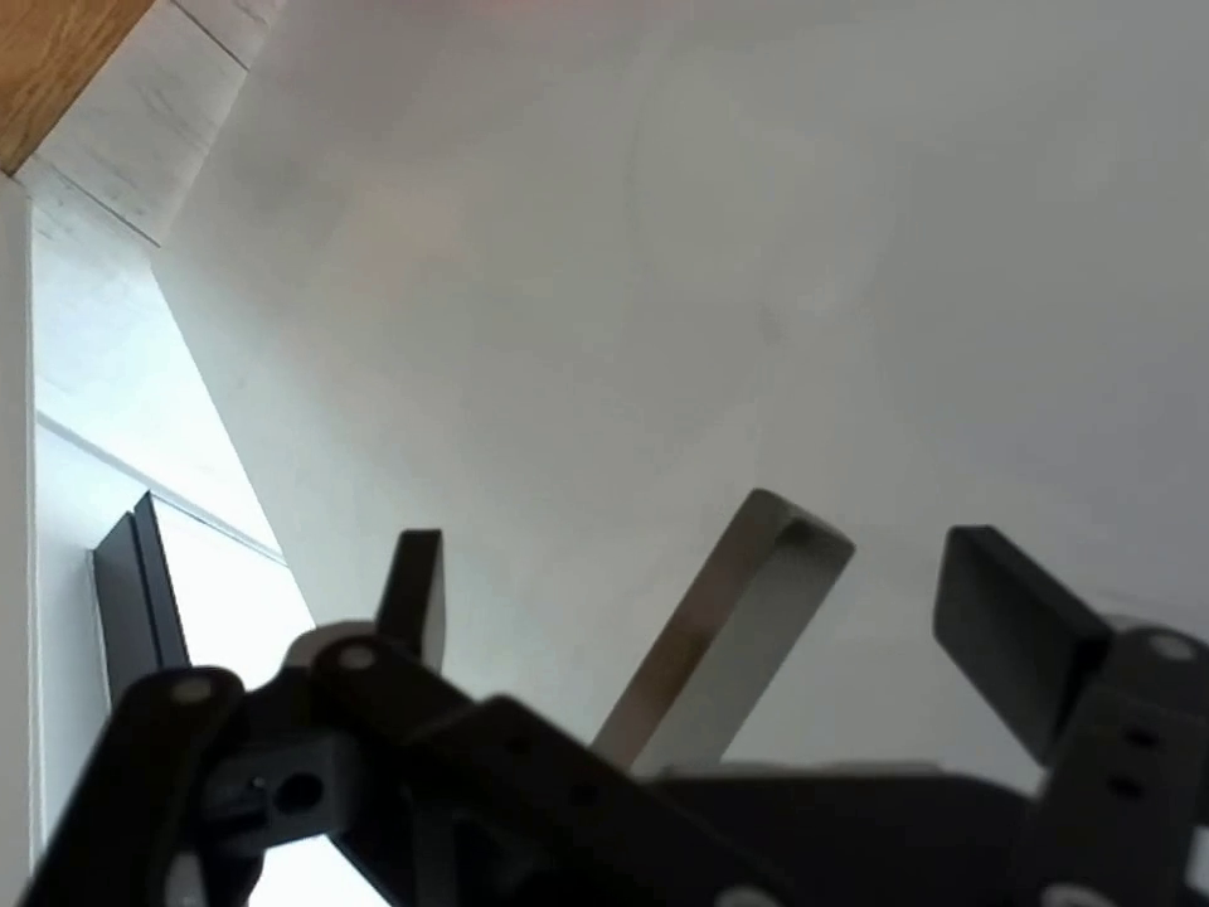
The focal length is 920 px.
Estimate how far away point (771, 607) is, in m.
0.169
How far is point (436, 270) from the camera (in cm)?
43.9
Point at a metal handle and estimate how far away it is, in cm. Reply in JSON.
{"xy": [733, 629], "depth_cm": 16.6}
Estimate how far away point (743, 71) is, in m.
0.324
